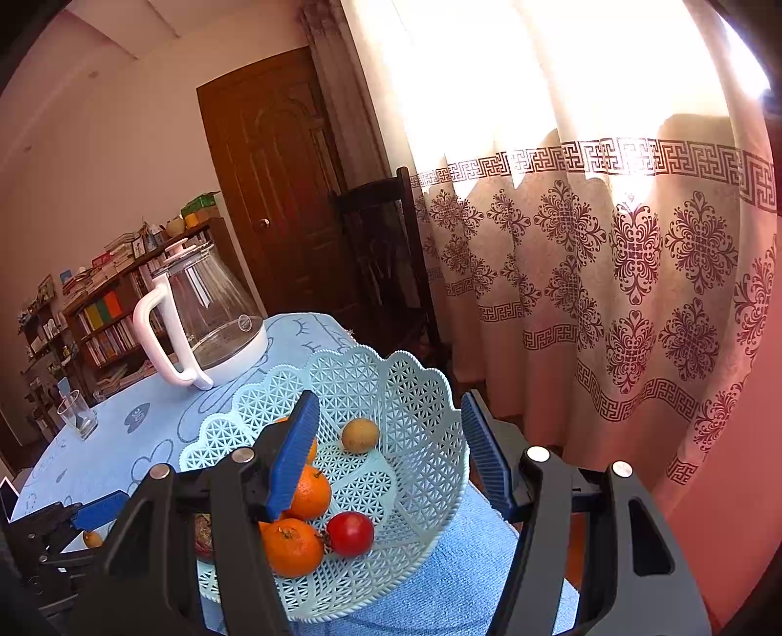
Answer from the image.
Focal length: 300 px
the tan round fruit at [359, 433] how wide
Give it in centimeters. Reply in plain English.
The true width of the tan round fruit at [359, 433] is 2.8 centimetres.
which one is more distant the red tomato at [351, 531] or the light blue lattice basket at [408, 484]
Reply in plain English.
Comparing the light blue lattice basket at [408, 484] and the red tomato at [351, 531], the more distant object is the light blue lattice basket.
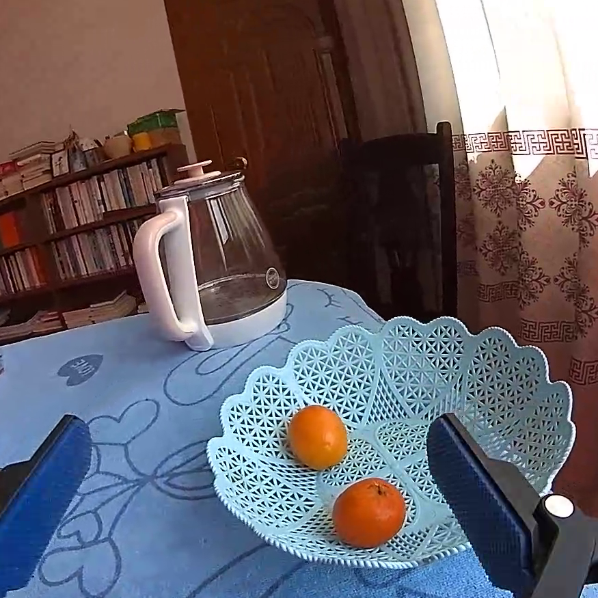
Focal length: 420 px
the small orange mandarin at [318, 435] how wide
Give it in centimeters. Reply in plain English.
The true width of the small orange mandarin at [318, 435] is 3.7 centimetres.
which one is more distant the pale blue lattice basket at [390, 379] or the small orange mandarin at [318, 435]
Reply in plain English.
Comparing the small orange mandarin at [318, 435] and the pale blue lattice basket at [390, 379], the more distant object is the pale blue lattice basket.
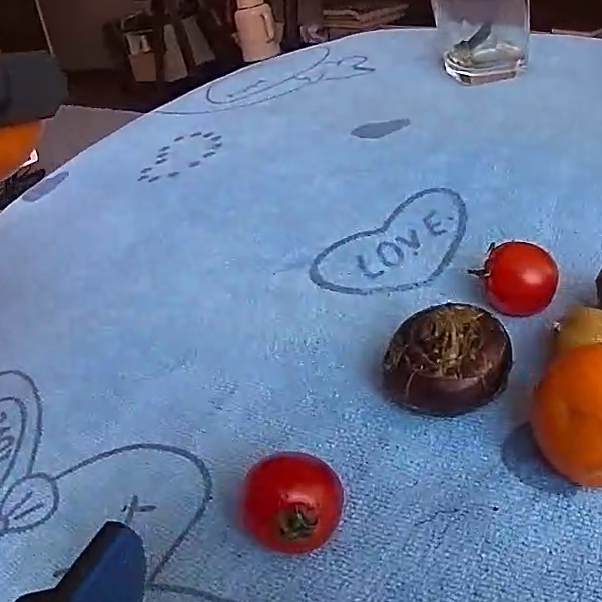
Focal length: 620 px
the tomato at [288, 493] how wide
Give it in centimeters. Reply in plain English.
The true width of the tomato at [288, 493] is 2.8 centimetres.
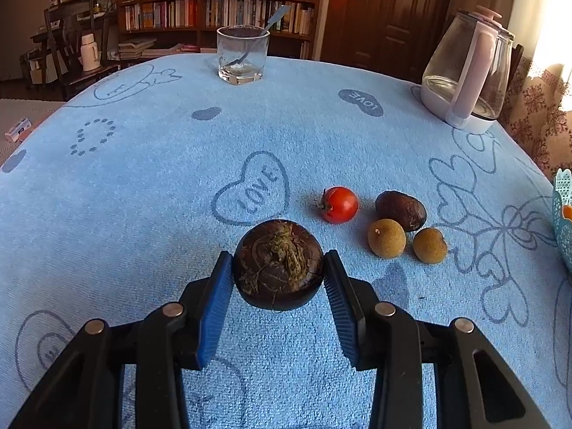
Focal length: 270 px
the red tomato at [339, 204] how wide
Give it in centimeters. Reply in plain English.
The true width of the red tomato at [339, 204] is 2.8 centimetres.
